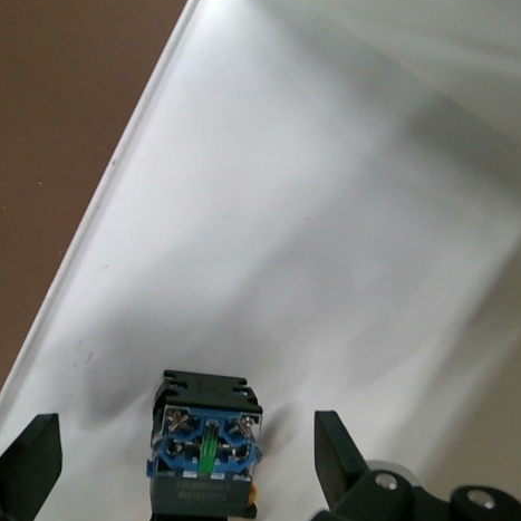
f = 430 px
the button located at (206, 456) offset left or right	right by 8mm
